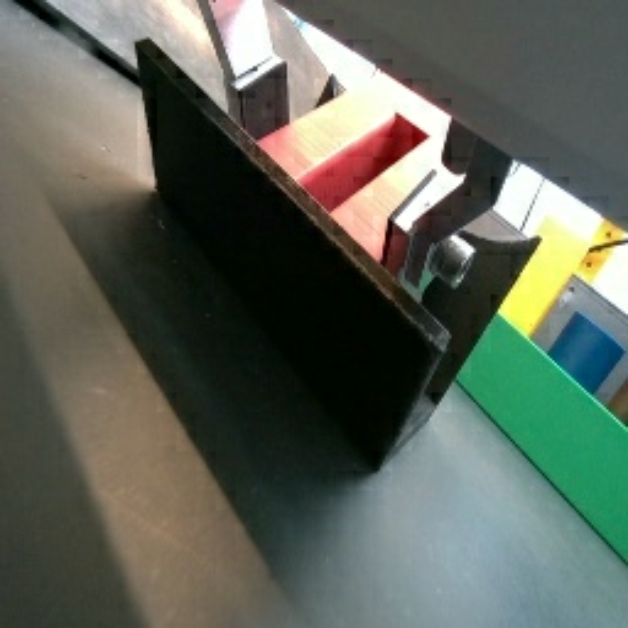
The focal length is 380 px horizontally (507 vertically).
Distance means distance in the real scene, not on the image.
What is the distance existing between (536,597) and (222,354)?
11.3 centimetres

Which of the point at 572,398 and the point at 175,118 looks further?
the point at 572,398

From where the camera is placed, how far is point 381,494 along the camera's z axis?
10.3 centimetres

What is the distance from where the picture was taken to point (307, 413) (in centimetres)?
10.9

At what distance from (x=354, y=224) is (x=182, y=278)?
54 millimetres

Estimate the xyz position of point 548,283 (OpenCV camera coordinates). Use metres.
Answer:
(0.262, -0.025, 0.412)

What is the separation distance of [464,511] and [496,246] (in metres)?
0.08

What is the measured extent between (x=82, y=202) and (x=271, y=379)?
0.07 m

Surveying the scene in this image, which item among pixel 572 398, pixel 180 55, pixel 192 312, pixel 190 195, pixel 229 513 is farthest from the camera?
pixel 180 55

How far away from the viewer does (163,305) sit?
10.0 cm

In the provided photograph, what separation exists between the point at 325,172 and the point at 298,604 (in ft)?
0.33

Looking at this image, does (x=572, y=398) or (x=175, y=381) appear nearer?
(x=175, y=381)

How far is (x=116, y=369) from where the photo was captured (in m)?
0.07

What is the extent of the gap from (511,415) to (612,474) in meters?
0.06

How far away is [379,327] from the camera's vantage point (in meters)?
0.09

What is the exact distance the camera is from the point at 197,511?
6.2cm

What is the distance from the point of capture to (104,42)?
27.2cm

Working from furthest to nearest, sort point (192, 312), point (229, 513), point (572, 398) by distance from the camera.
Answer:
point (572, 398) → point (192, 312) → point (229, 513)

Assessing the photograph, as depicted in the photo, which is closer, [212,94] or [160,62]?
[160,62]

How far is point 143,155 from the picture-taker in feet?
0.60

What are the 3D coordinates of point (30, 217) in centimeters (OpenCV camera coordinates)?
(-6.5, -1.7, 8.9)

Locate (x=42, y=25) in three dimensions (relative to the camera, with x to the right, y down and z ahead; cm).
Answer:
(-16.5, -13.5, 23.8)

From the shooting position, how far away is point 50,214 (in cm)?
9.5
